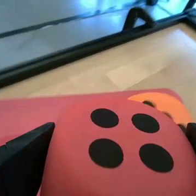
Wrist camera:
Can you tell how far the red die at x=123, y=144 is from the camera? Answer in metres. No need to be exact. Tell me briefly.
It's roughly 0.08 meters from the lens.

